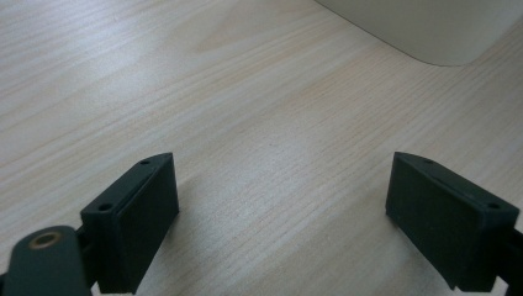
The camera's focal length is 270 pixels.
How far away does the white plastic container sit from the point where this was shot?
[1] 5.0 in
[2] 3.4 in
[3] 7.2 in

1

